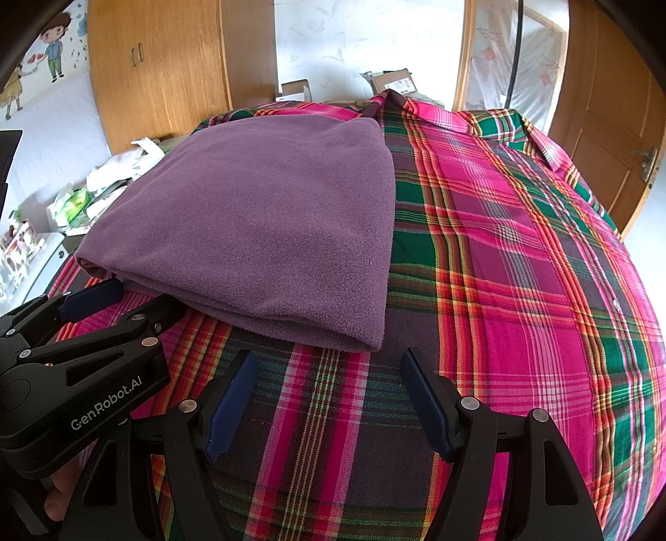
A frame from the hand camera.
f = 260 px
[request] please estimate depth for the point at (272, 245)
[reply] I'd estimate 11.9 cm.
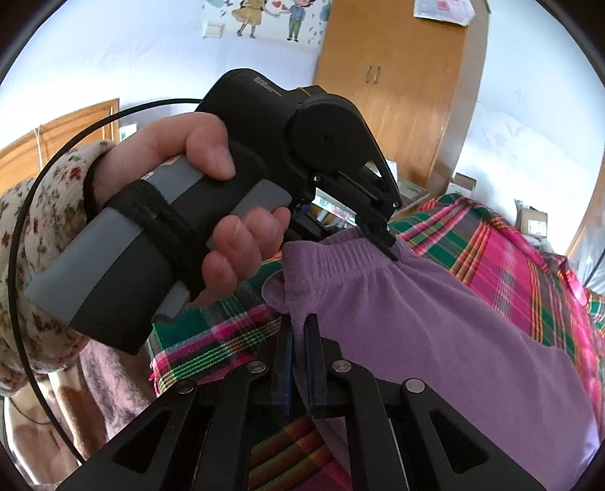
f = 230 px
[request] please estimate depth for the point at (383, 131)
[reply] I'd estimate 90.2 cm.
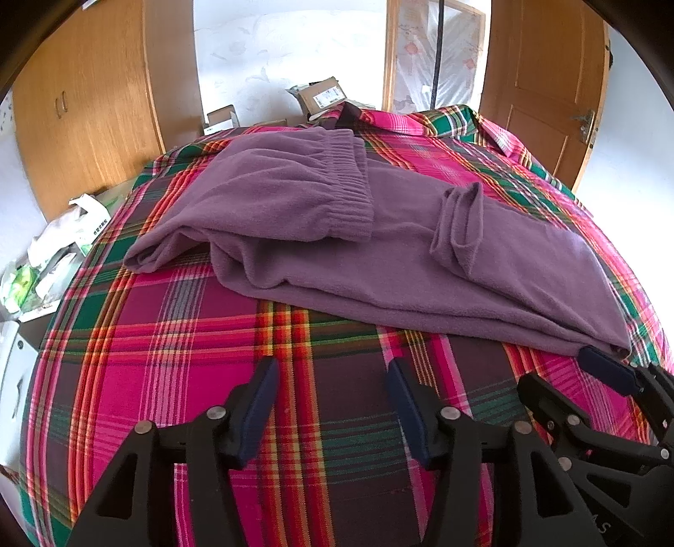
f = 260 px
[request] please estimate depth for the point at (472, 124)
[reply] I'd estimate 37.9 cm.
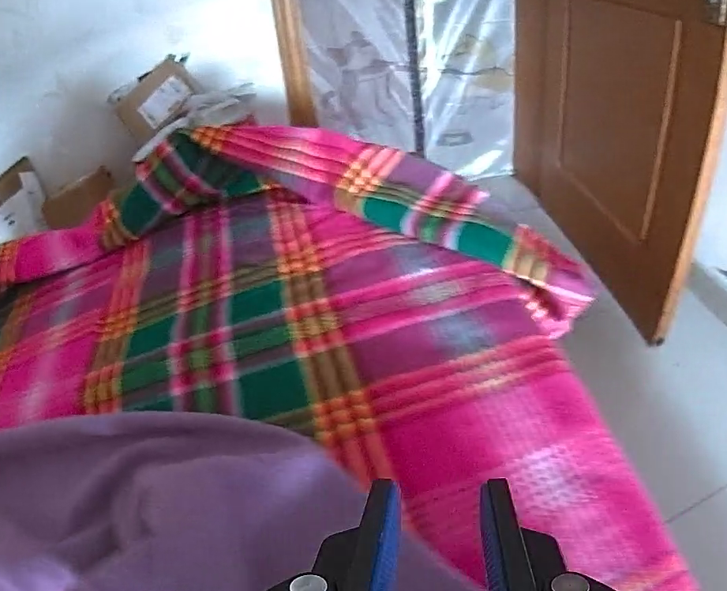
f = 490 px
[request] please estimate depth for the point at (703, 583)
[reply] I'd estimate 62.0 cm.
